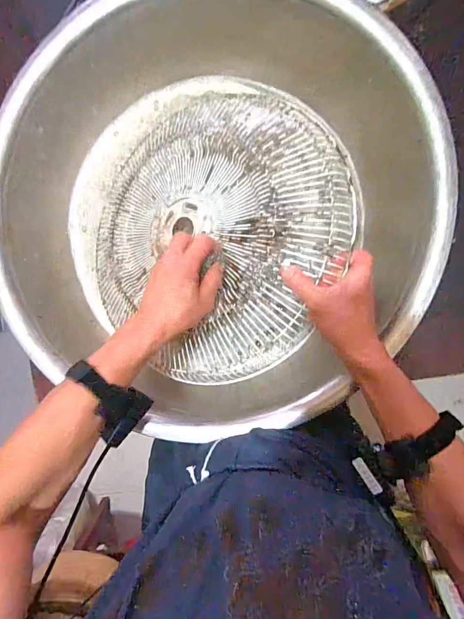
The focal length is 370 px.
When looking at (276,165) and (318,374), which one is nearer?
(276,165)

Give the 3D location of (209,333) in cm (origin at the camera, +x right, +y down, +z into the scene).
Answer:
(-3.2, 3.2, 49.7)

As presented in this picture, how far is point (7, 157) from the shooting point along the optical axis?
51.0 centimetres

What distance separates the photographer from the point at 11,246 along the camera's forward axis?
538mm

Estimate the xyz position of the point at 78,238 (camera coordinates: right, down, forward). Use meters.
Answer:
(-0.274, -0.127, 0.638)

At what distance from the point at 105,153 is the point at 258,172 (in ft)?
1.007

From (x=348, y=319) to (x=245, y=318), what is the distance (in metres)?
0.124

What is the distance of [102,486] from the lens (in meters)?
0.507

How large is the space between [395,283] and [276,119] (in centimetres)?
26.5

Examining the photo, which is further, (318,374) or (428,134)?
(318,374)

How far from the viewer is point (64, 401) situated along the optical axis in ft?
1.173

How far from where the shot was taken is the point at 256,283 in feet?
1.537

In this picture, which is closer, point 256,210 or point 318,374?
point 256,210

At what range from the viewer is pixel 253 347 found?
1.582 feet

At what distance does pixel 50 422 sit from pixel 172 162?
0.388 m

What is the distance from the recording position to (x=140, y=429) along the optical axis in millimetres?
489

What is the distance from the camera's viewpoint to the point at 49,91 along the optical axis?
1.842 feet

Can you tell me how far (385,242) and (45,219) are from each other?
0.568 metres

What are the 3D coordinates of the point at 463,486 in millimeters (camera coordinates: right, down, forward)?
(213, 164, 357)

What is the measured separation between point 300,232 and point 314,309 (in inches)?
3.76

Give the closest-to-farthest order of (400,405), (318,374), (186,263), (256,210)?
(400,405) → (186,263) → (256,210) → (318,374)

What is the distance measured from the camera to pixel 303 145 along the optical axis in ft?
1.549

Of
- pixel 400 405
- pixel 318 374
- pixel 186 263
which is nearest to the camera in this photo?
pixel 400 405
